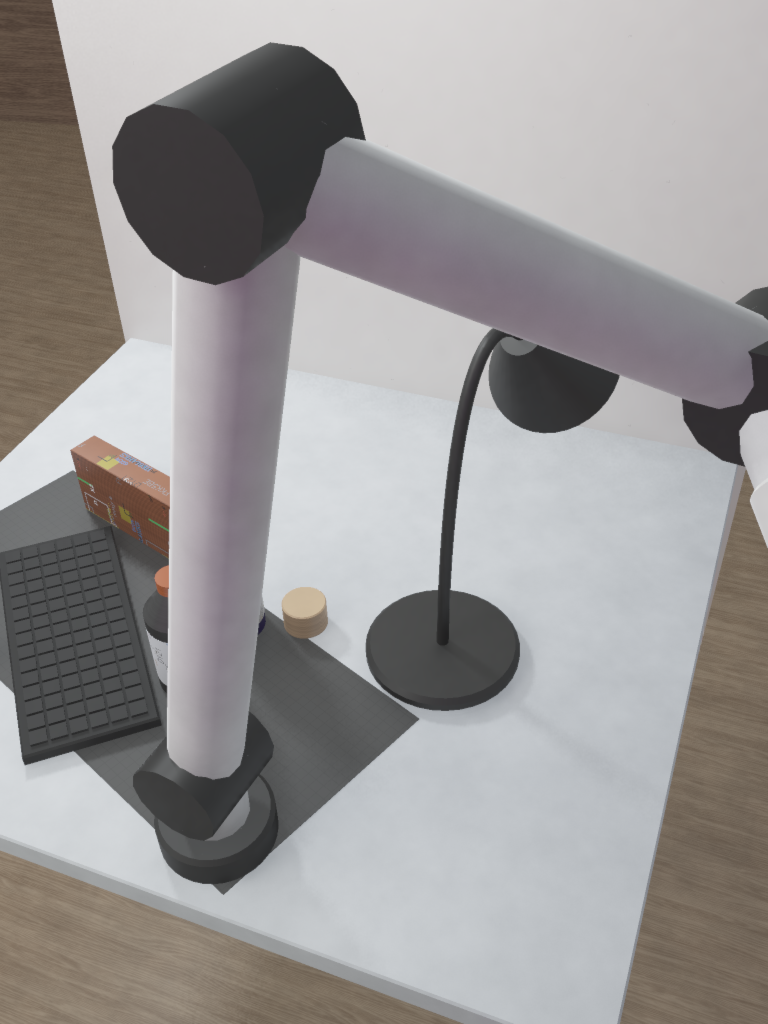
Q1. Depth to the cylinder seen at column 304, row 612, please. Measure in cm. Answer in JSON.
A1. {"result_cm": 108.9}

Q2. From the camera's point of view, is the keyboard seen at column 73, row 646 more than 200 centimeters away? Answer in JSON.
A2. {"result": false}

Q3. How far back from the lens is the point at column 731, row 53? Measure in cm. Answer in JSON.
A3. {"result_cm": 103.5}

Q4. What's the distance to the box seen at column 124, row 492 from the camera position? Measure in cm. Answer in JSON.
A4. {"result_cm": 118.4}

